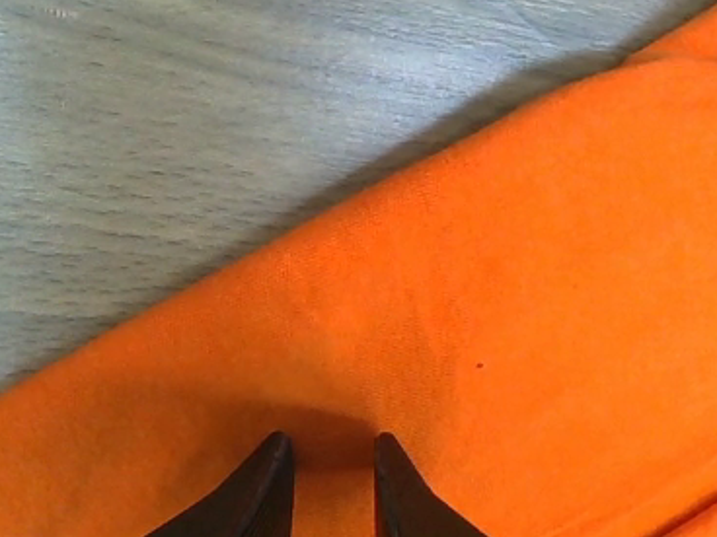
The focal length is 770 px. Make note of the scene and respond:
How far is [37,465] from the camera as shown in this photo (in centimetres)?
13.4

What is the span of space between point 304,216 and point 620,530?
0.106m

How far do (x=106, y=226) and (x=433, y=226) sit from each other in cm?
5.8

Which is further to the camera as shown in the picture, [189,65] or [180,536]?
[189,65]

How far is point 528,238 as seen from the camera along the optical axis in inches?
5.87

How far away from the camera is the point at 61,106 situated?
126mm

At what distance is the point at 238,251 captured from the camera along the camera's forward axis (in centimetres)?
13.9

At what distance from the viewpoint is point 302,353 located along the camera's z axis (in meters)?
0.142

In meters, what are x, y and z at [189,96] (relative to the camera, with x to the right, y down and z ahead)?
(-0.028, -0.029, 0.131)

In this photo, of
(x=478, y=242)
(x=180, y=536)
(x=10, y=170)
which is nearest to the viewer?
(x=180, y=536)

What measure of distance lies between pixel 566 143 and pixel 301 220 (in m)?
0.052

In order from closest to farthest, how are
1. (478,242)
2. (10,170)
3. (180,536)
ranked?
(180,536) → (10,170) → (478,242)

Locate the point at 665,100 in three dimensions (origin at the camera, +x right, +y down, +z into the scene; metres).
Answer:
(0.059, -0.032, 0.150)

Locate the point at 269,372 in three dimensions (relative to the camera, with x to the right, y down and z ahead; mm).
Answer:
(-17, 20, 142)

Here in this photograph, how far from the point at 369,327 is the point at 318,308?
11 mm

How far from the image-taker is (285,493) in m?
0.129

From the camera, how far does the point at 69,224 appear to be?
13.1cm

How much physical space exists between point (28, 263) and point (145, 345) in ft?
0.078

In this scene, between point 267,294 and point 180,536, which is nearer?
point 180,536

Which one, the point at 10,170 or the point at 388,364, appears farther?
the point at 388,364

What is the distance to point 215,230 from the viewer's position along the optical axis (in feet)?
0.451

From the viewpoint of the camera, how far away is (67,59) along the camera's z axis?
12.5 cm

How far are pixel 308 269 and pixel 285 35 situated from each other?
40mm
